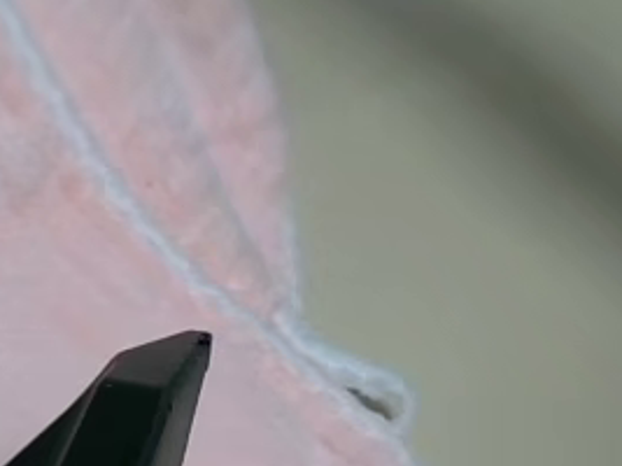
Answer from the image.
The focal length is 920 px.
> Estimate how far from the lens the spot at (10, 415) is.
0.193m
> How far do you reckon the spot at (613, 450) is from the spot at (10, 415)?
0.161m
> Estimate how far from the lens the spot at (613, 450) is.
0.251m
